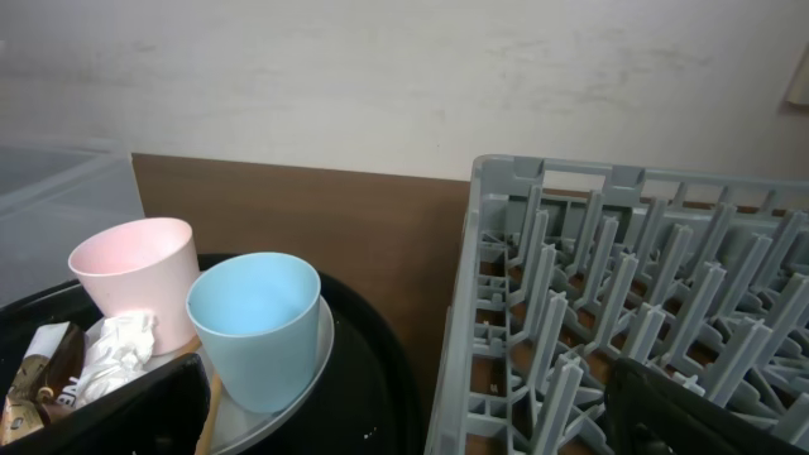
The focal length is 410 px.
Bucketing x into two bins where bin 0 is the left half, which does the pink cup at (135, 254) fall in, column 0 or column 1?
Column 0
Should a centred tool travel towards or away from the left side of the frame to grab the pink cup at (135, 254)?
Towards
